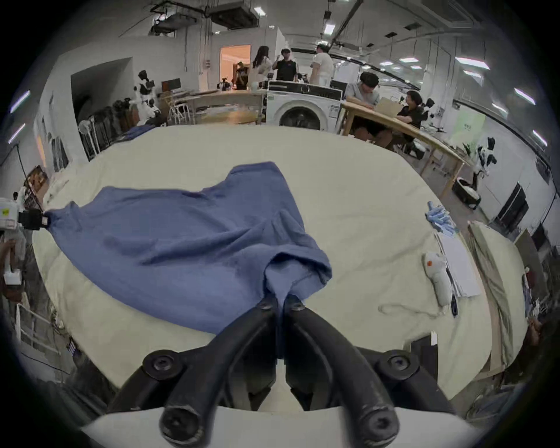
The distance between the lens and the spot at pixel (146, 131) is 79 centimetres.
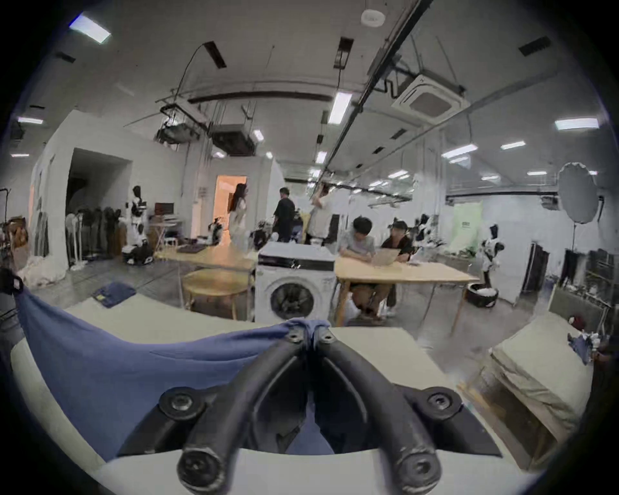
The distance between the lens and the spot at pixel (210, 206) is 582 centimetres.
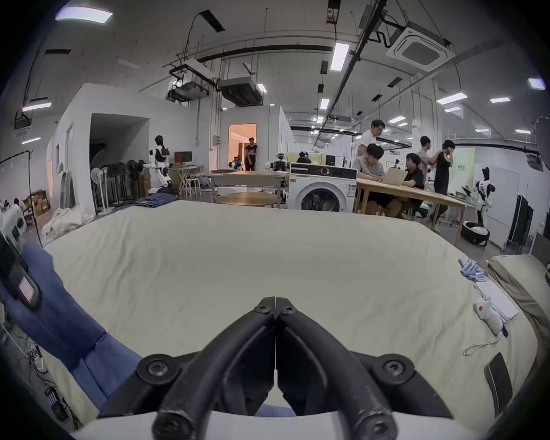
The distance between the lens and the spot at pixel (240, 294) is 32 centimetres.
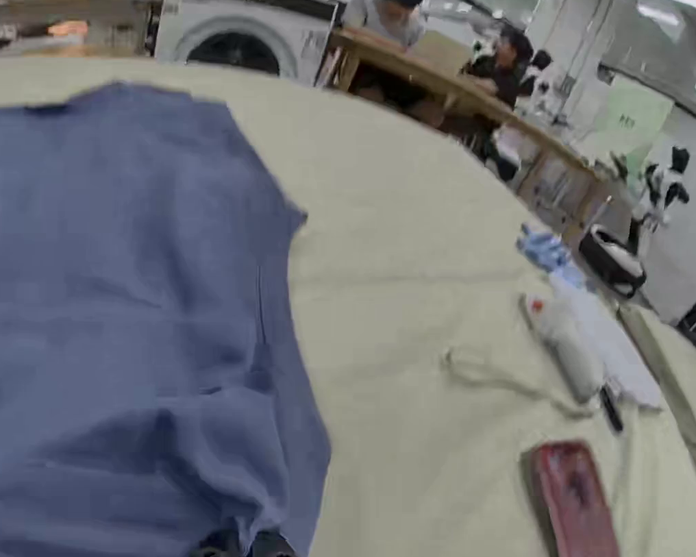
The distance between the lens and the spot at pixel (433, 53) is 169 centimetres.
